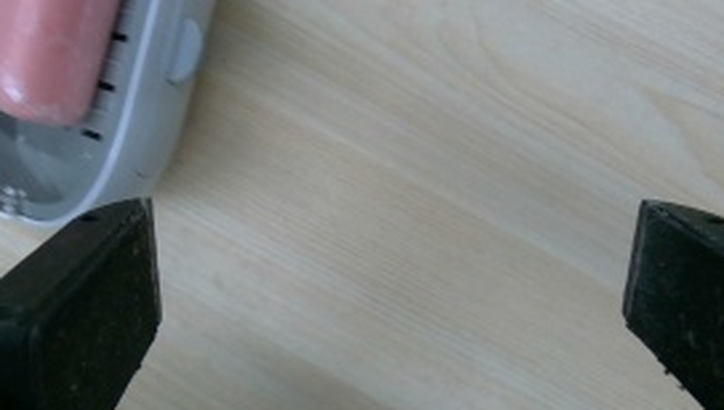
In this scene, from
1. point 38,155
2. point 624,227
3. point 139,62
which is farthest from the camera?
point 624,227

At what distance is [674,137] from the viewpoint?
0.702 feet

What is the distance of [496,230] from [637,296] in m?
0.123

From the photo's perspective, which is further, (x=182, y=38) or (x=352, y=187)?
(x=352, y=187)

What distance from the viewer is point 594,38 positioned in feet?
0.698

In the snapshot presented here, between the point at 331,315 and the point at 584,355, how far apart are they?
0.097 metres

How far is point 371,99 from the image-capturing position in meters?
0.220

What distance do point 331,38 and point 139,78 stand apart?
3.09 inches

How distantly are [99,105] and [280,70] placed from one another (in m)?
0.068

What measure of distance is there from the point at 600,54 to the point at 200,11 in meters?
0.142

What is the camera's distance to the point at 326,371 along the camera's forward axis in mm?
230

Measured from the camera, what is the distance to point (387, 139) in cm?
22.1

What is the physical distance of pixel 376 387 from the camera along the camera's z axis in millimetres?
229

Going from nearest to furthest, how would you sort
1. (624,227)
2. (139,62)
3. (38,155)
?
(139,62) < (38,155) < (624,227)

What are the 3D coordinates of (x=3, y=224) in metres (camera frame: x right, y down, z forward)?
(-0.148, 0.008, 0.233)

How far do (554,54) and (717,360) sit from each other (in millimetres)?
155

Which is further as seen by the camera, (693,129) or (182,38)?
(693,129)

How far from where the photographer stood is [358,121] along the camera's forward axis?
0.724 feet

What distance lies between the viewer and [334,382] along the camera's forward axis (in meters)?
0.230

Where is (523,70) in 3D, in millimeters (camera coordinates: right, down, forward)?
(60, -50, 215)

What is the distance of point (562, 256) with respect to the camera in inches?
8.66

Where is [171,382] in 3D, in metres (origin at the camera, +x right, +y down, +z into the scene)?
(-0.077, 0.072, 0.234)
